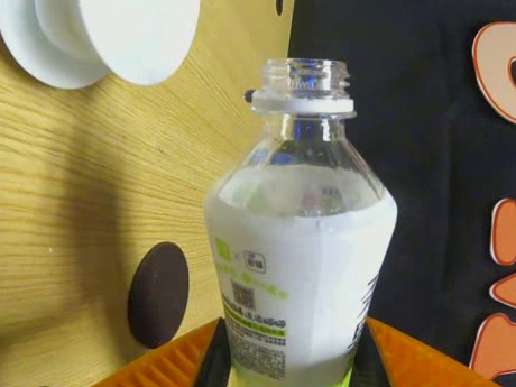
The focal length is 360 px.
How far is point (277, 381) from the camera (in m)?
0.10
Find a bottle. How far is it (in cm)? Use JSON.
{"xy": [303, 204], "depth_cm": 8.2}
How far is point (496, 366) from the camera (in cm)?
36.2
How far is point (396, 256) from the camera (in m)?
0.46
